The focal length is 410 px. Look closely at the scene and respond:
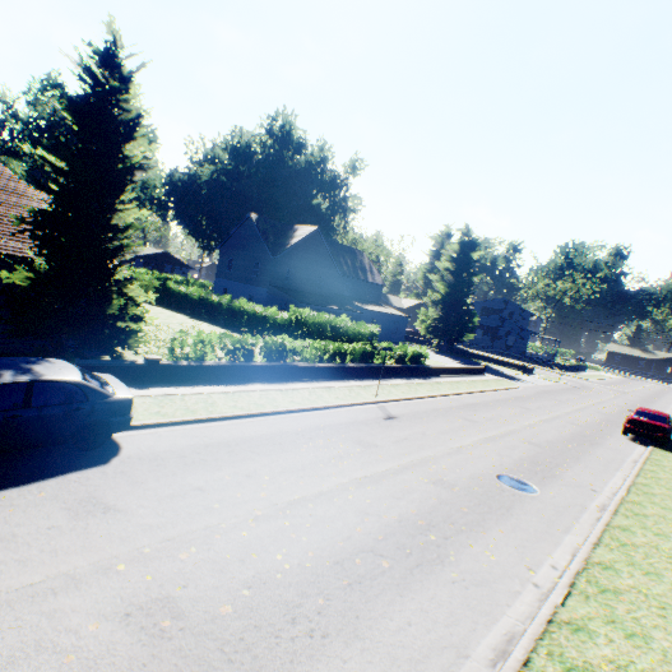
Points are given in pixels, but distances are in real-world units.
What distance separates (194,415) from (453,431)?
10.1m

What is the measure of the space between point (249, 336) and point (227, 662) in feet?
47.5

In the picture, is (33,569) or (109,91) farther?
(109,91)

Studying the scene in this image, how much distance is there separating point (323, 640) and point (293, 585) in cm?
95

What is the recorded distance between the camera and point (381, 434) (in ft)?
46.3

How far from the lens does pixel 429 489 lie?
415 inches

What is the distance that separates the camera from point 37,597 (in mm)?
4794

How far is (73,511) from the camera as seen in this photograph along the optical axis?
646 cm

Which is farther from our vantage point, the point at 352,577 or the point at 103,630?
the point at 352,577

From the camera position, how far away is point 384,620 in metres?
5.84

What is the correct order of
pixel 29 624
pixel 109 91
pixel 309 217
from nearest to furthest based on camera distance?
1. pixel 29 624
2. pixel 109 91
3. pixel 309 217

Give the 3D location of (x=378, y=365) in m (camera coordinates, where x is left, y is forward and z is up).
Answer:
(-2.41, 24.13, -1.71)

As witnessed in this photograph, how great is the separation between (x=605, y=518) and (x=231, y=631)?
10.2 m

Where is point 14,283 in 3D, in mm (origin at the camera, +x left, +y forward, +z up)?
(11154, 13495, 1815)

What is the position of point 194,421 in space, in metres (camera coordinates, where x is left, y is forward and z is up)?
(4.04, 11.39, -2.43)

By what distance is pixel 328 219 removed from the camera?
2199 inches

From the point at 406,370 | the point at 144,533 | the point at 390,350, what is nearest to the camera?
the point at 144,533

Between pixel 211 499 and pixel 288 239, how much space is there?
128 feet

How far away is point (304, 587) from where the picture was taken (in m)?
6.08

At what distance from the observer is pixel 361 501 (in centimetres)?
907

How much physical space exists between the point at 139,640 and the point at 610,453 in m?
20.0

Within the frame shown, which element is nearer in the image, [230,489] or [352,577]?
[352,577]

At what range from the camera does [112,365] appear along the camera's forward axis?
12.7m
